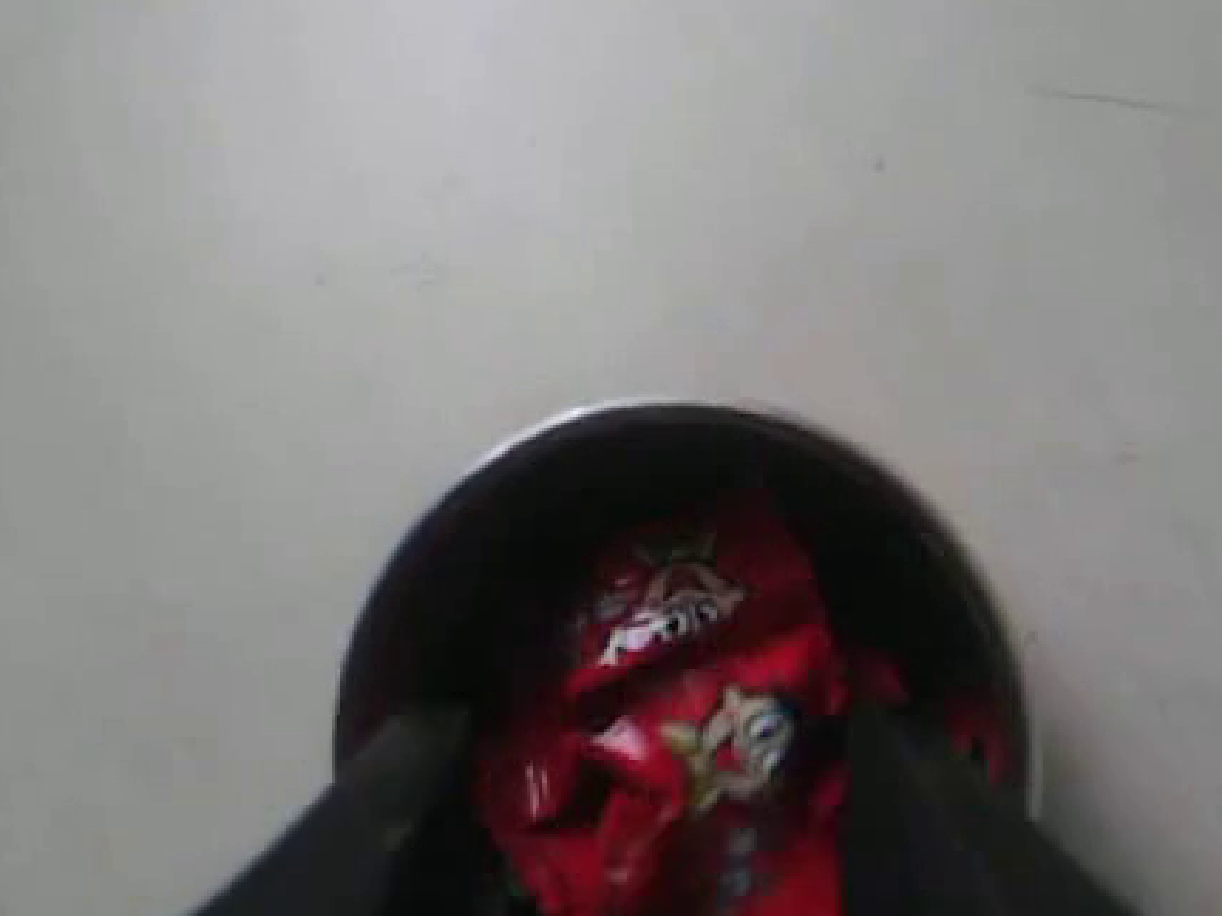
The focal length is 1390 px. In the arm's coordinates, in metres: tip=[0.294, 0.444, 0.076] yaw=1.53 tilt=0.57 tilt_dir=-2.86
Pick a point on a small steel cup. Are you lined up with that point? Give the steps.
Small steel cup: pixel (474, 545)
Where the gripper would land: (708, 779)
Gap right in the picture ≈ -0.023 m
Gap up in the picture ≈ 0.023 m
Picture right, in the arm's axes = (cos(yaw), sin(yaw)) = (cos(1.53), sin(1.53)) = (0.041, 0.999)
Picture up, in the arm's axes = (-sin(yaw), cos(yaw)) = (-0.999, 0.041)
Move = gap right × picture right + gap up × picture up = -0.023 × (0.041, 0.999) + 0.023 × (-0.999, 0.041) = (-0.024, -0.022) m
New position = tip + move = (0.294, 0.444) + (-0.024, -0.022) = (0.270, 0.422) m
Length of the move = √((-0.024)² + (-0.022)²) = 0.033 m
Lined up (within 0.02 m)? 0.033 ≥ 0.02, so no
